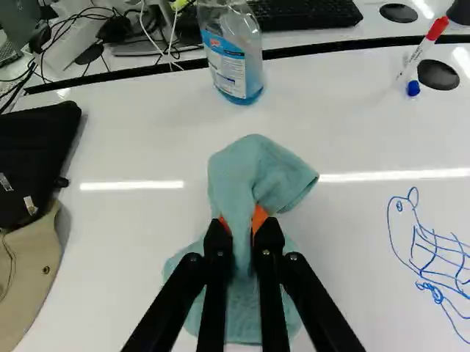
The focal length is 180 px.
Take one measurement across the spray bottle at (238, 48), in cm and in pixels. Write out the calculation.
Real size ~ 9.2 cm
Opposite edges: (207, 54), (261, 45)
Apparent size = sqrt((261 - 207)**2 + (54 - 45)**2) = 55 px
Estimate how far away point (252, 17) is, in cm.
25.0
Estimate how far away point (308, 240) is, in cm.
24.9
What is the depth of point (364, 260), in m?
0.232
